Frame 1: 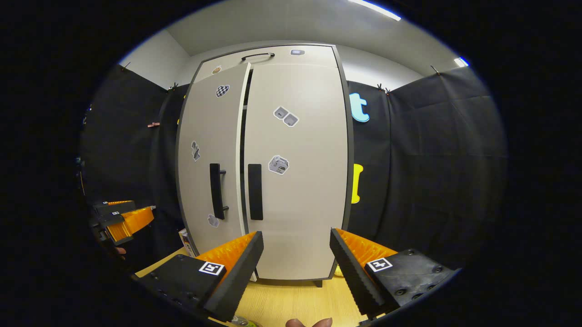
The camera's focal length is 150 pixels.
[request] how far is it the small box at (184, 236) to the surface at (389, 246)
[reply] 57.7 inches or so.
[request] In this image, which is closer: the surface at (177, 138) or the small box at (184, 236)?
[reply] The surface at (177, 138), it seems.
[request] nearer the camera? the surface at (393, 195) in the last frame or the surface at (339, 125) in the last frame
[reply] The surface at (339, 125) in the last frame is in front.
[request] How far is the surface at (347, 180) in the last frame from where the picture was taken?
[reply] About 13.1 inches.
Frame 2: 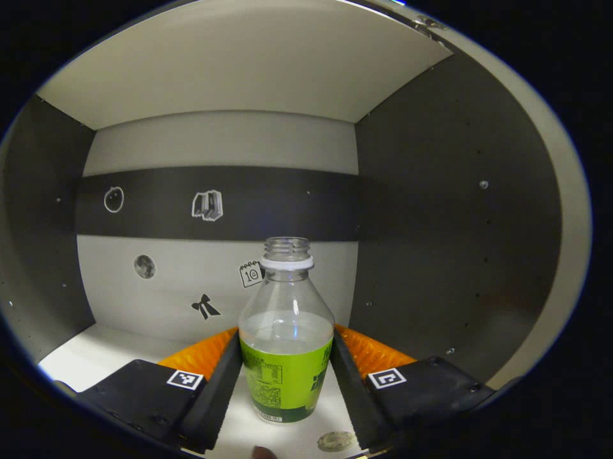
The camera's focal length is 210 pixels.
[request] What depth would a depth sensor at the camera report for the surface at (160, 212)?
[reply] The camera is 9.2 inches from the surface at (160, 212).
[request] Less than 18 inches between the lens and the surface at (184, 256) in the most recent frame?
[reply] Yes.
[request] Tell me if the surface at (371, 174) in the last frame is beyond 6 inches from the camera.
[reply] Yes.
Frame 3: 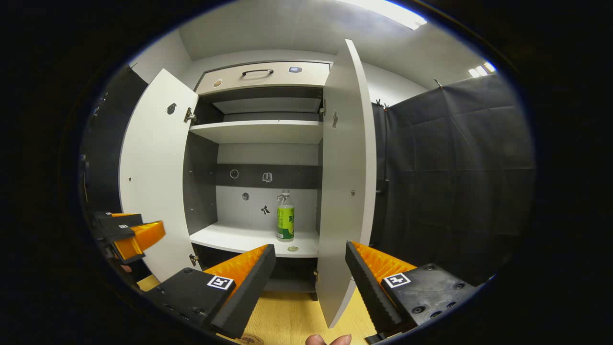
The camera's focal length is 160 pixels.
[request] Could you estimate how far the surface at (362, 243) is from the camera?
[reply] The camera is 6.5 inches from the surface at (362, 243).
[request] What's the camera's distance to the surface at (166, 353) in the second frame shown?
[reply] I'd estimate 8.4 inches.
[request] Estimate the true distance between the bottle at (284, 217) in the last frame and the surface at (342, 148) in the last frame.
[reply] They're about 14.5 inches apart.
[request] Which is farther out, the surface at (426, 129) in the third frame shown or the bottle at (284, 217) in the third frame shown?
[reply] The surface at (426, 129) in the third frame shown is the more distant one.
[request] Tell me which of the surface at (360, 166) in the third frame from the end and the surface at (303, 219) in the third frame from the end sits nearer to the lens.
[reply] The surface at (303, 219) in the third frame from the end, I think.
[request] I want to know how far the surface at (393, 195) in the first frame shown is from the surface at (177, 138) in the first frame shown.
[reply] Somewhere around 53.9 inches.
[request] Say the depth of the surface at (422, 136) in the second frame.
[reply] 6.8 inches, roughly.
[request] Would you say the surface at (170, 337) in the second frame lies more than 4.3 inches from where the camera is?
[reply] Yes.
